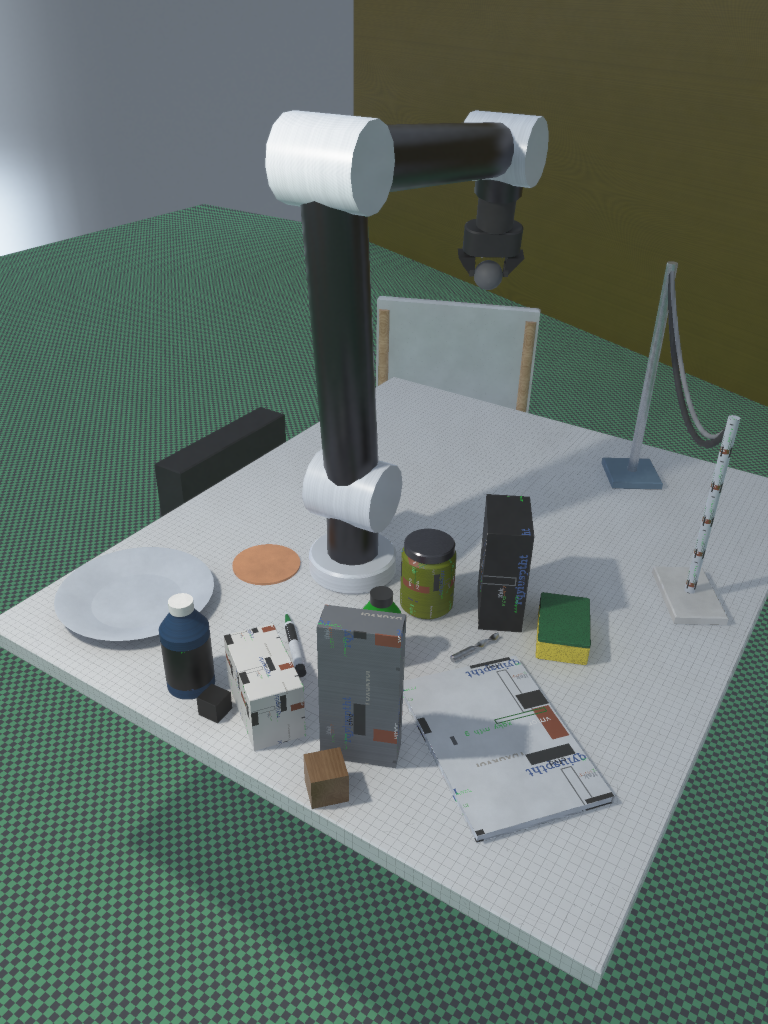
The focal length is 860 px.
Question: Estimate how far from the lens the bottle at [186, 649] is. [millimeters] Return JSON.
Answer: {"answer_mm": 1046}

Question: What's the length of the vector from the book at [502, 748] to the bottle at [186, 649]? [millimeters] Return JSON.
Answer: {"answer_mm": 396}

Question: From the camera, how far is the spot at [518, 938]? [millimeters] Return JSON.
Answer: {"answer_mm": 845}

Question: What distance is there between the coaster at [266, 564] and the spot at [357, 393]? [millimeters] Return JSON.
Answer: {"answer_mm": 349}

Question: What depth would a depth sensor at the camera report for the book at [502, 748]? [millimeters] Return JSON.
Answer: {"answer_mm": 1014}

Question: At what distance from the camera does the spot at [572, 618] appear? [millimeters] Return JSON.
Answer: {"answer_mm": 1185}

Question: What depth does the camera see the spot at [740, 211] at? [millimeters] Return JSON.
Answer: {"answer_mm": 3598}

